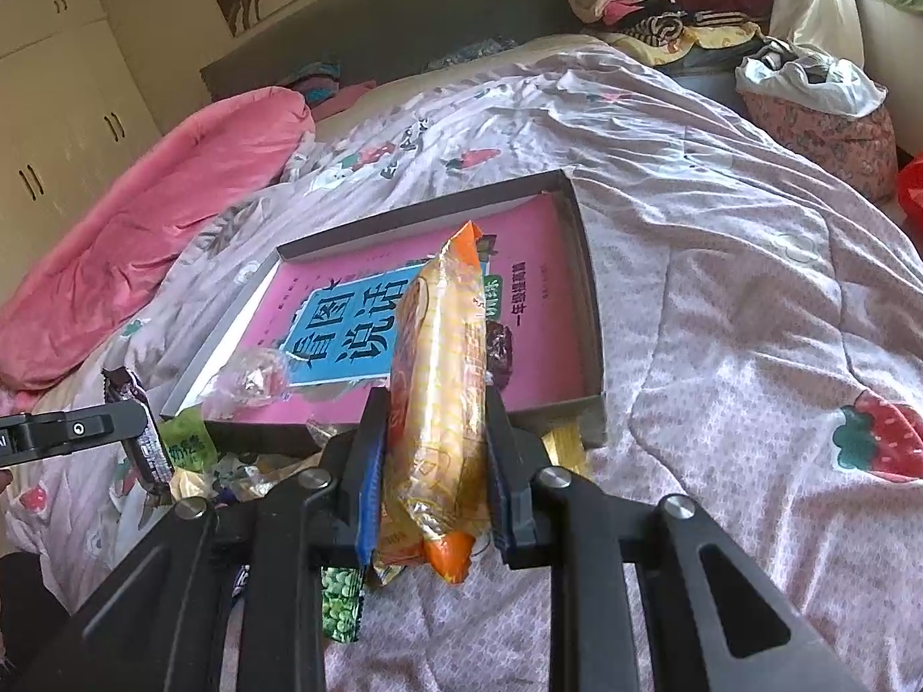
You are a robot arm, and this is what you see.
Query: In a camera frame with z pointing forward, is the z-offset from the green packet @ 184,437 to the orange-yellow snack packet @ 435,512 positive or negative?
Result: negative
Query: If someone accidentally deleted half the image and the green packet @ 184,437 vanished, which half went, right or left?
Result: left
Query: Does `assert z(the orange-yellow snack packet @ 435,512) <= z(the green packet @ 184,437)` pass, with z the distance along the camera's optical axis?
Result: yes
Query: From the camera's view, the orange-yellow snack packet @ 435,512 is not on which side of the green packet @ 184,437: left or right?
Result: left
